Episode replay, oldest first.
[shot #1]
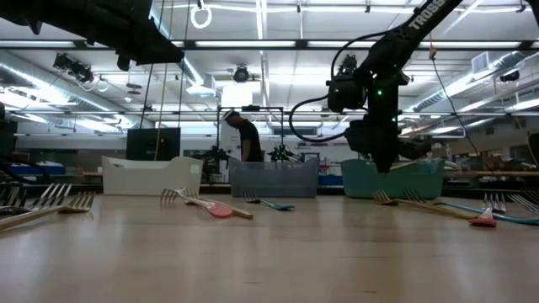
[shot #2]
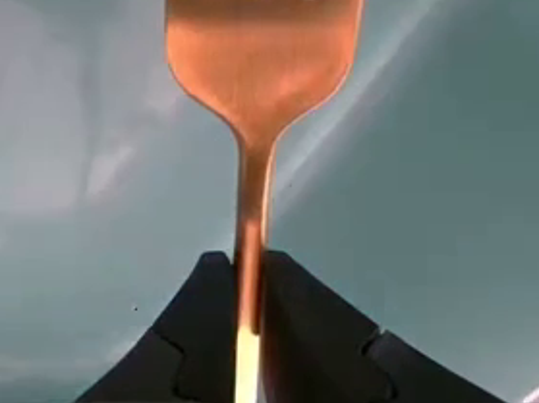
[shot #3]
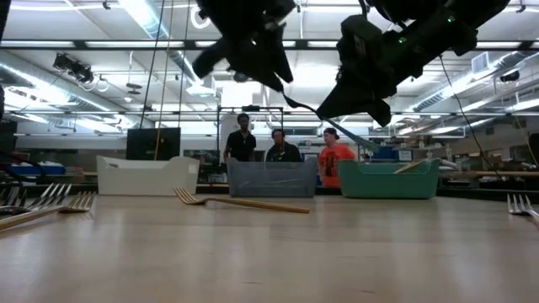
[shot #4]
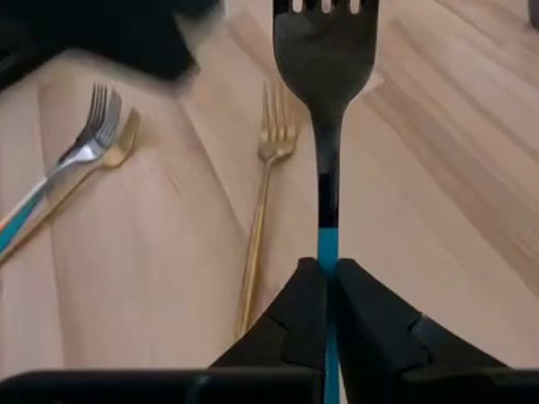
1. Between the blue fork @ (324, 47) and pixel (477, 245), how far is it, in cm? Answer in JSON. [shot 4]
{"value_cm": 16.0}
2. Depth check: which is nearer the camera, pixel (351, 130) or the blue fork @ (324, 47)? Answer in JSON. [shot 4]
{"value": "blue fork @ (324, 47)"}
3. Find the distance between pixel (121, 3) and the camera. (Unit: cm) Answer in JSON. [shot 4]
{"value_cm": 9.0}
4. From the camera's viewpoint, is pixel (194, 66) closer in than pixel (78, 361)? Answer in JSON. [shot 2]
{"value": true}
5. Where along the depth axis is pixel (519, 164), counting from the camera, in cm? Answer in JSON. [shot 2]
{"value_cm": 14.5}
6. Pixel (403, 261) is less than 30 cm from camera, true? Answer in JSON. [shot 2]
{"value": true}
